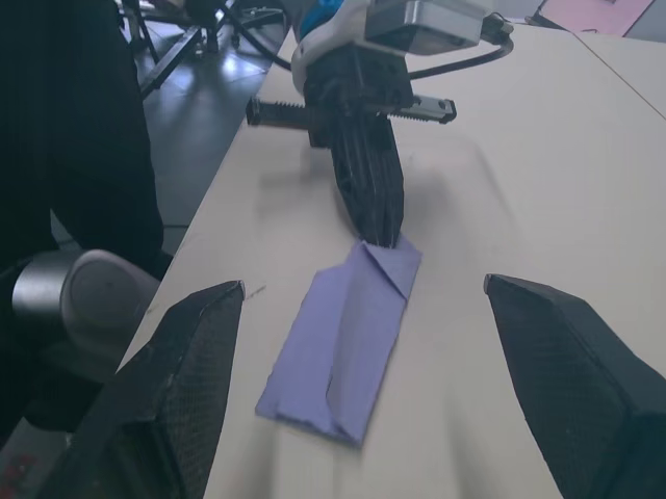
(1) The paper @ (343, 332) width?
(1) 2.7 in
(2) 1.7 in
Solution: (2) 1.7 in
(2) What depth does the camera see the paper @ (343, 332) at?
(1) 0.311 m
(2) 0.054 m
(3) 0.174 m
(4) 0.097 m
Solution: (3) 0.174 m
